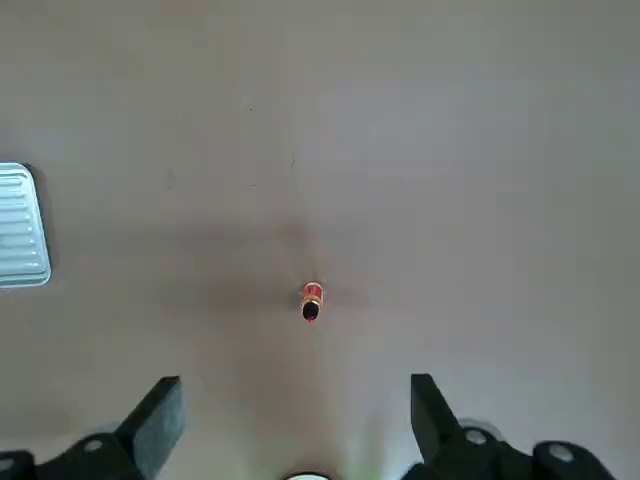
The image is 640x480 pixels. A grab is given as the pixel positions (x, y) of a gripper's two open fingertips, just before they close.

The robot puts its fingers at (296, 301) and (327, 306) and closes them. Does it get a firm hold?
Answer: Yes

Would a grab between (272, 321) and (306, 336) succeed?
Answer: No

